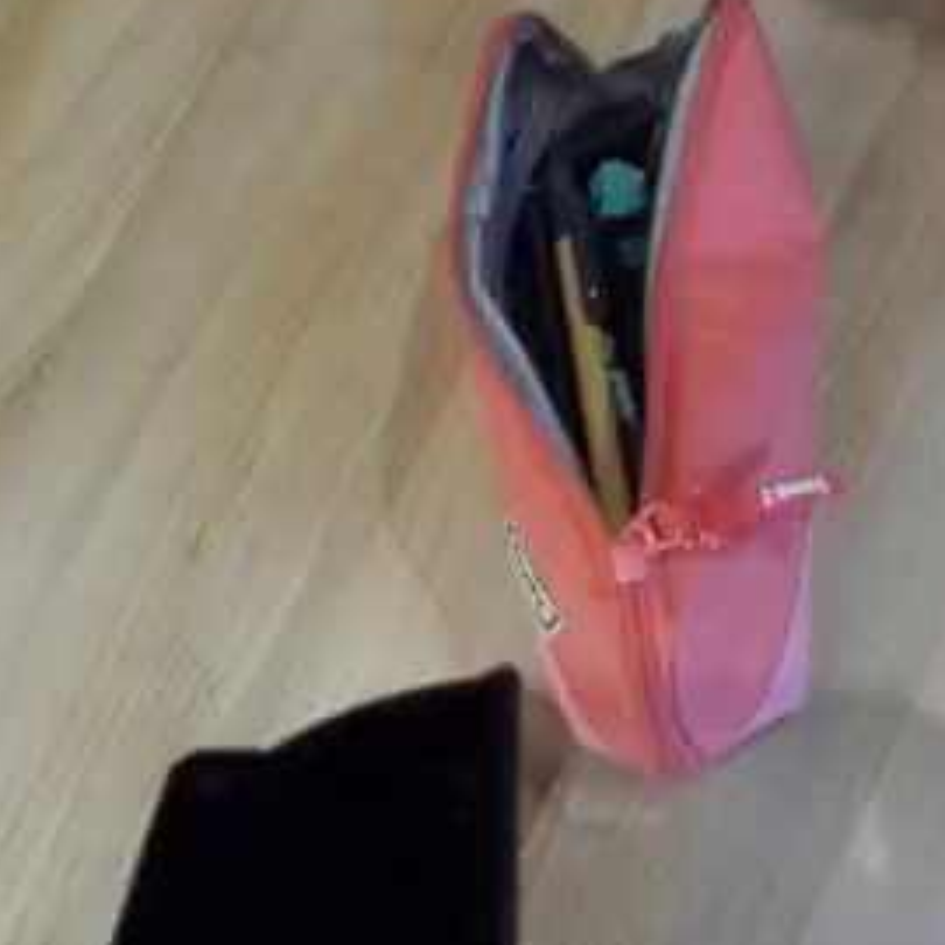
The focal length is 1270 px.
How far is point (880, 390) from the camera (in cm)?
42.5
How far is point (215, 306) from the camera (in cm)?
45.1
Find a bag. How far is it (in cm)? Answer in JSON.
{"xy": [659, 418], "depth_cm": 34.0}
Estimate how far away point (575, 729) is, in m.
0.400
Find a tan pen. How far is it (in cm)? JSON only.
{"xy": [589, 362], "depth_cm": 39.5}
